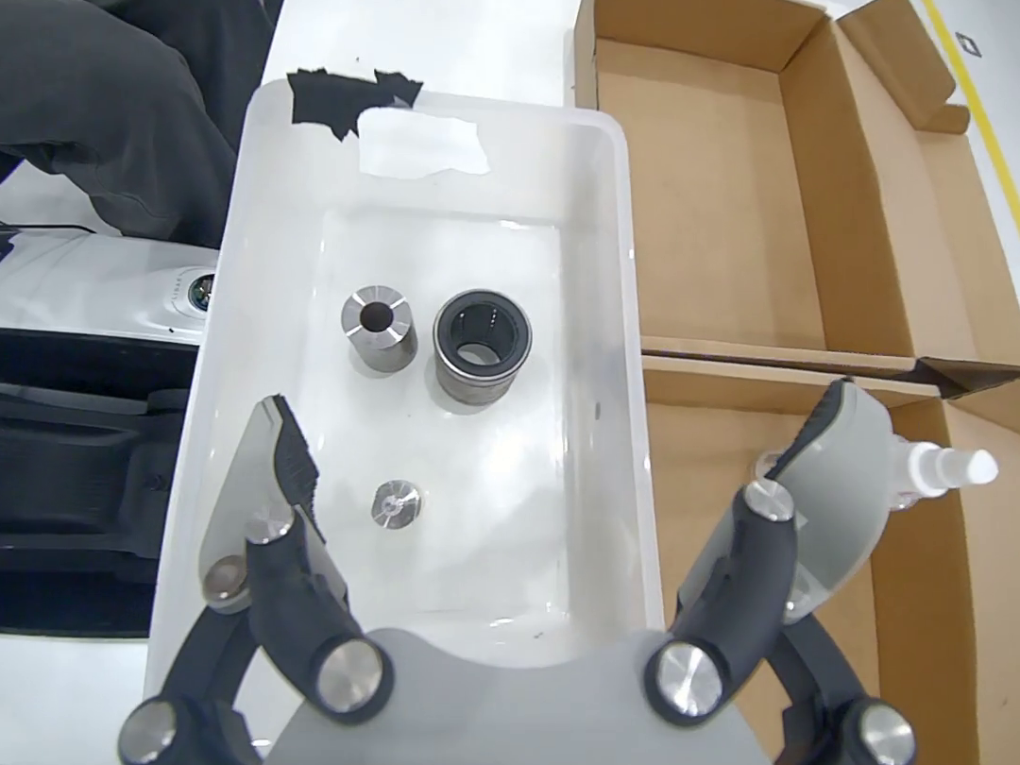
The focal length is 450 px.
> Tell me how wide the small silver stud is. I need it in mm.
About 25 millimeters.
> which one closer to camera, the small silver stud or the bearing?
The small silver stud.
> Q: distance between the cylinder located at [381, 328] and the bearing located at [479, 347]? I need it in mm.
About 66 millimeters.
